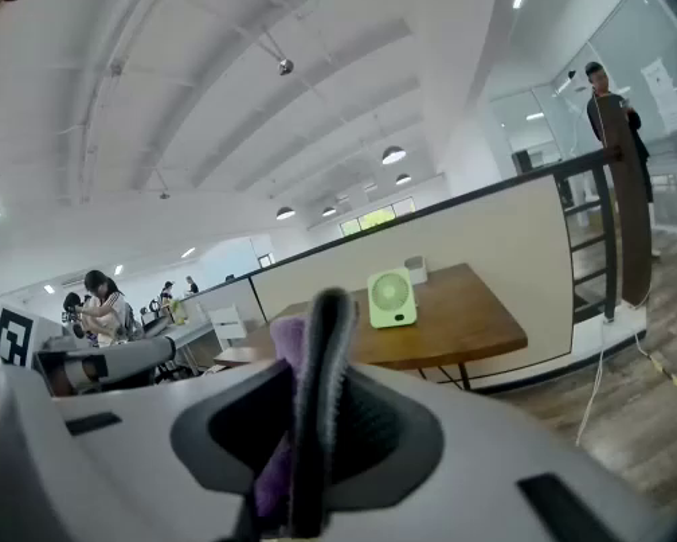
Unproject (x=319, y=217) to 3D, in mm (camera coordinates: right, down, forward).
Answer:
(-635, -1799, 6588)

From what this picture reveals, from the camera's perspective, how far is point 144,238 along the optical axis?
10.852ft

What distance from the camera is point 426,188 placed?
17.974 feet

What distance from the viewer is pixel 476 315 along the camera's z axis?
17.99 inches

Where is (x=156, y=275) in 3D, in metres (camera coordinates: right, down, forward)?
(-4.731, 0.168, 4.091)

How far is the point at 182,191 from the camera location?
391.2 centimetres

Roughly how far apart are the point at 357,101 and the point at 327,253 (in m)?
4.150

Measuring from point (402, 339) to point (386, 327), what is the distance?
0.278 ft

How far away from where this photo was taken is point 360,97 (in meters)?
3.333

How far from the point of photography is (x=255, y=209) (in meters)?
5.726

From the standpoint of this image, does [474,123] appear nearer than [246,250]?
Yes

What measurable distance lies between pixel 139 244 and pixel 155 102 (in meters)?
3.028

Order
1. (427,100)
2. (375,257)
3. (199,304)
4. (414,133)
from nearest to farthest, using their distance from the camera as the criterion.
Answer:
(375,257)
(199,304)
(427,100)
(414,133)

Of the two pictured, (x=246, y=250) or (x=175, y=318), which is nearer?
(x=175, y=318)

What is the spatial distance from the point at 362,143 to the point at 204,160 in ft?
12.955

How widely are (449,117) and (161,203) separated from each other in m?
6.398

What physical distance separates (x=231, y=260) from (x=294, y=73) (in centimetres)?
508.6

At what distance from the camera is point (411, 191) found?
18.564ft

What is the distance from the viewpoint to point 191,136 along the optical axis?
9.059ft

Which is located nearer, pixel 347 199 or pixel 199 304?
pixel 199 304

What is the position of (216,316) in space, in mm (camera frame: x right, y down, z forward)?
(-908, 357, 1352)

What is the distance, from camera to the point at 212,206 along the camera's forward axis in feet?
15.316

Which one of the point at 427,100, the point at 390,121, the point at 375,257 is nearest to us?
the point at 375,257
